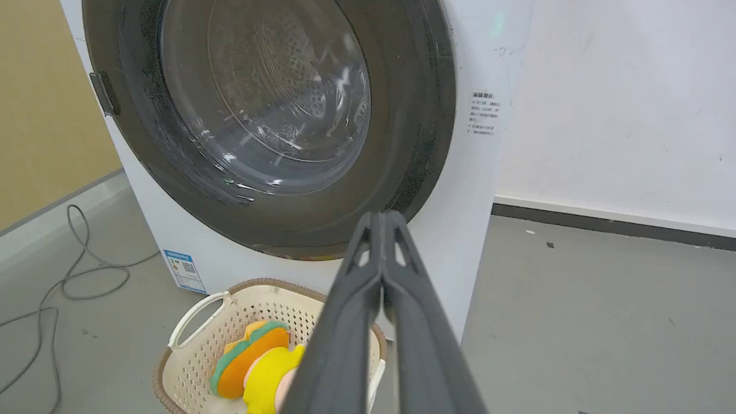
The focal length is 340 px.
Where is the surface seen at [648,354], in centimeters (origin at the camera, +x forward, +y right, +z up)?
(63.3, 54.6, -28.8)

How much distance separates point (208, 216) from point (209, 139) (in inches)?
4.77

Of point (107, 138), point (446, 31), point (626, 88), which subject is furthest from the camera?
point (107, 138)

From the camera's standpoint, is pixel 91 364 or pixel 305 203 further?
pixel 91 364

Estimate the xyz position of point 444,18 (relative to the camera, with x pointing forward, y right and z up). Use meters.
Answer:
(0.305, 0.070, 0.172)

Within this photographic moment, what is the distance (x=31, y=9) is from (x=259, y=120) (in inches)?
33.03

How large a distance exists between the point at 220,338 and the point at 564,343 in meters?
0.64

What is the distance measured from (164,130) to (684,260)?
3.924 ft

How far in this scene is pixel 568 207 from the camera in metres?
0.91

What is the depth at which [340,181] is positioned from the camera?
47.1cm

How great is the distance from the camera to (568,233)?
94.0 cm

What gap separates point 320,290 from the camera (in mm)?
606

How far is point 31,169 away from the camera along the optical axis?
0.91m

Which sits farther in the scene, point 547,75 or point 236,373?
point 547,75

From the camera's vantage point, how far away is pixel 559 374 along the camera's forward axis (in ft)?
1.99

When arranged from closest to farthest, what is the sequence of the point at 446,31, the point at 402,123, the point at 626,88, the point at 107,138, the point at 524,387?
the point at 446,31
the point at 402,123
the point at 524,387
the point at 626,88
the point at 107,138

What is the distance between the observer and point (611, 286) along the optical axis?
0.78 metres

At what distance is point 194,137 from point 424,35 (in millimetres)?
385

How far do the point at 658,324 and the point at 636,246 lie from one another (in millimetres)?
268

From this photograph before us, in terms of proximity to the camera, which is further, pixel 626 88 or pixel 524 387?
pixel 626 88

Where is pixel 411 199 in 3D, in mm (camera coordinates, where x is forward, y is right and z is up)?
(410, 52, 9)

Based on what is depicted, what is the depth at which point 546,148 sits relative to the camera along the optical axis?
2.775ft

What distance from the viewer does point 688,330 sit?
67.0 cm
